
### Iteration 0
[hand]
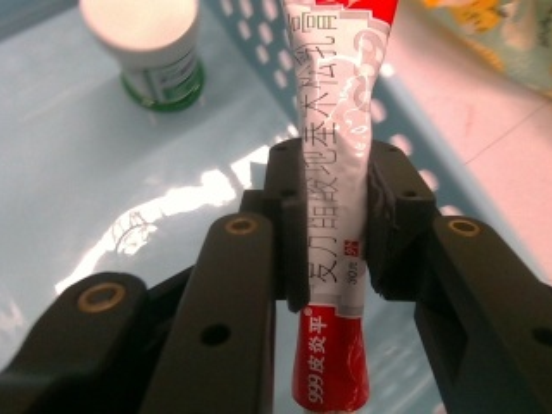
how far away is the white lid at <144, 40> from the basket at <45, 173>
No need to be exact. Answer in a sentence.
The direct distance between the basket at <45, 173> and the white lid at <144, 40> works out to 9 centimetres.

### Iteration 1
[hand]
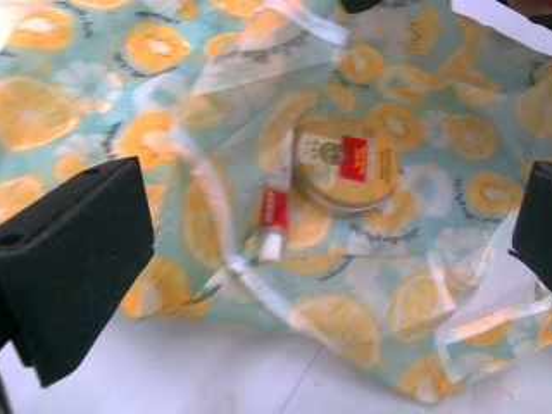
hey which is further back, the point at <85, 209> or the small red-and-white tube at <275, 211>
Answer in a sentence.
When the point at <85, 209> and the small red-and-white tube at <275, 211> are compared by camera distance, the farther is the small red-and-white tube at <275, 211>.
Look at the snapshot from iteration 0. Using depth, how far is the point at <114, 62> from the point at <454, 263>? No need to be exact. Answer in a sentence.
Going straight from the point at <114, 62> to the point at <454, 263> covers 19 centimetres.
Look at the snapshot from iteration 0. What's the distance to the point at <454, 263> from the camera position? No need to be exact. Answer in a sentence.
The distance between the lens and the point at <454, 263> is 7 centimetres.

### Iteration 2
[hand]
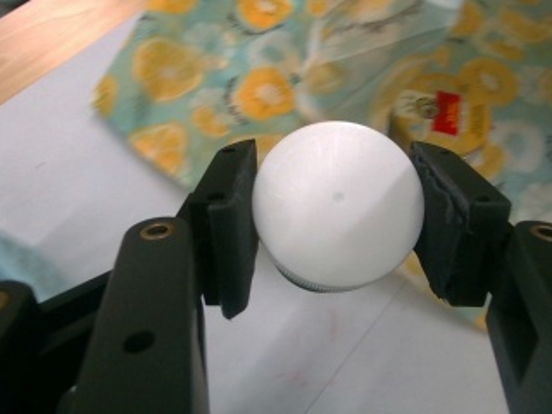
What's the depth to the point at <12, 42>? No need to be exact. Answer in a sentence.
In this image, the depth of the point at <12, 42> is roughly 34 centimetres.

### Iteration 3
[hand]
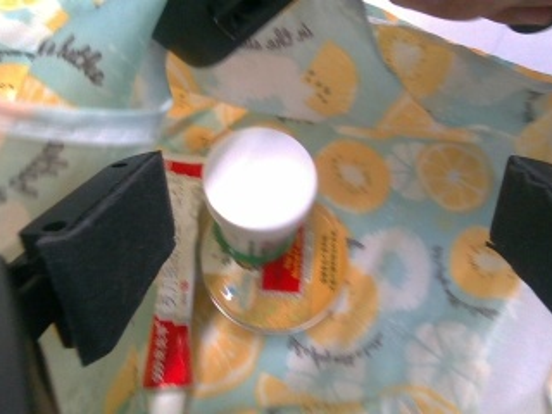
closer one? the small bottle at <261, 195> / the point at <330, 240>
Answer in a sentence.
Of the small bottle at <261, 195> and the point at <330, 240>, the one in front from the camera's view is the small bottle at <261, 195>.
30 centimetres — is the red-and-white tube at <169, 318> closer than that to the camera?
Yep
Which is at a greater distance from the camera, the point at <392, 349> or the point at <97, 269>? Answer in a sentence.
Between the point at <392, 349> and the point at <97, 269>, the object deeper in the scene is the point at <392, 349>.
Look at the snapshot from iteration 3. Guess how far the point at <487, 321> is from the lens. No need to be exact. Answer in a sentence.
The z-distance from the camera to the point at <487, 321> is 19 centimetres.
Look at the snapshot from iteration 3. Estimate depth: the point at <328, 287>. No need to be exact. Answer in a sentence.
The z-distance from the camera to the point at <328, 287> is 17 centimetres.
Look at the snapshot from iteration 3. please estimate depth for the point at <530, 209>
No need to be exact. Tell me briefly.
The depth at the point at <530, 209> is 8 centimetres.
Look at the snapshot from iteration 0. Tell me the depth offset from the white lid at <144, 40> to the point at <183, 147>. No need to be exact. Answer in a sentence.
With the white lid at <144, 40> set to zero depth, the point at <183, 147> sits at 5 centimetres.
